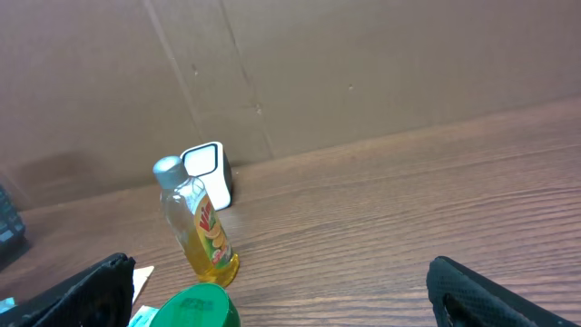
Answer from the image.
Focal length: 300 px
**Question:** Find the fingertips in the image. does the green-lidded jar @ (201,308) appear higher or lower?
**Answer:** lower

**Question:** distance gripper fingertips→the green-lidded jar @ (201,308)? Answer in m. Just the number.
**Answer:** 0.167

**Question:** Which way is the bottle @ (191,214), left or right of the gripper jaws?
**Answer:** left

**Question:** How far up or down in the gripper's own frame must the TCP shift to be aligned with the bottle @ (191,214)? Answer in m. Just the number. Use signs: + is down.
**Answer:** 0.111

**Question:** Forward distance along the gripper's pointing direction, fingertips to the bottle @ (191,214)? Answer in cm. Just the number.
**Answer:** 19.1

